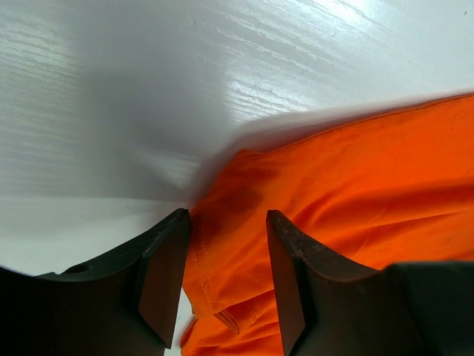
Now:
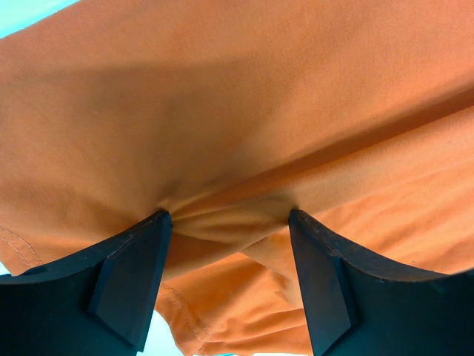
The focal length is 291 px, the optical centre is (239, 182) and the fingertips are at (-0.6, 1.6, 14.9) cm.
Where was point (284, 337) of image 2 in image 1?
[264, 344]
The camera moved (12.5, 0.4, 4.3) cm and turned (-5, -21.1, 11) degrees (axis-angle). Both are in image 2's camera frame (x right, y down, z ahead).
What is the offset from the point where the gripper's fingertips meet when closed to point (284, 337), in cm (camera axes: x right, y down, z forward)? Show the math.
Same point in image 1: (264, 344)
Lens distortion: small
Without the rotation = (264, 344) rotated by (5, 21.1, -11) degrees = (409, 311)
Parallax in x = 409 − 284 = 125 px
Pixels from centre = 409 − 239 = 170 px
Depth = (focal length × move right − pixels from centre × move ahead) / parallax = (291 × 12.5 − 170 × 4.3) / 125 = (3637.5 − 731) / 125 = 2906.5 / 125 = 23.3 cm
Right of the camera ≈ 3.6 cm
Down from the camera ≈ 12.6 cm
Offset = (right, down, depth) − fingertips = (3.6, 12.6, 23.3) − (-0.6, 1.6, 14.9) = (4.2, 11.0, 8.4) cm
If I closed now, would that point be between the fingertips? no
